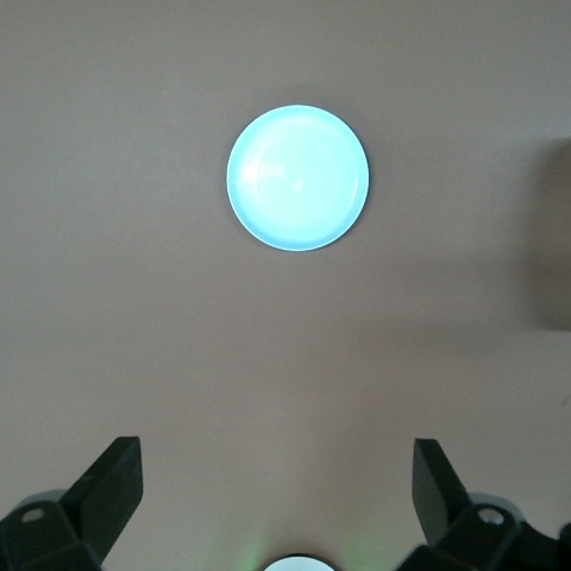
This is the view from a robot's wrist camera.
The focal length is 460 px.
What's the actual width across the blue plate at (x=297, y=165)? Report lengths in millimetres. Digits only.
184
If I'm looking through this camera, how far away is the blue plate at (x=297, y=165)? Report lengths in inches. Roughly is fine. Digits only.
24
